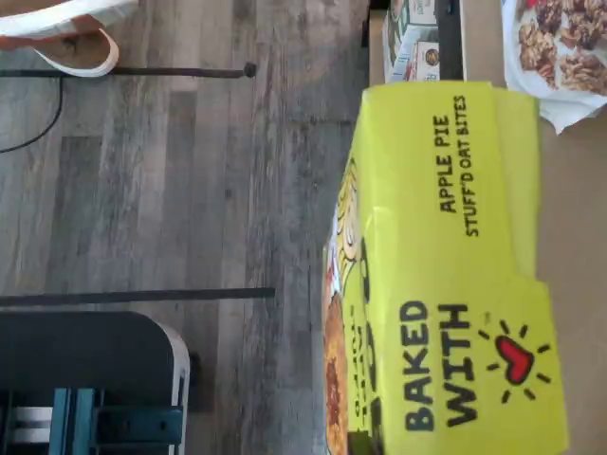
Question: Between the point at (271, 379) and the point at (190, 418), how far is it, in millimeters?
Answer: 156 mm.

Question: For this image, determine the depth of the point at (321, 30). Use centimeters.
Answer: 122.4 cm.

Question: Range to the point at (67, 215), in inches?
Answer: 43.7 in.

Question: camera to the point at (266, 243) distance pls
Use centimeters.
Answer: 109.5 cm.

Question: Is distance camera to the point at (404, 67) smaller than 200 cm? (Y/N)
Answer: Y.

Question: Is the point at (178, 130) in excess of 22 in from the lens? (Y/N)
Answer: Y.

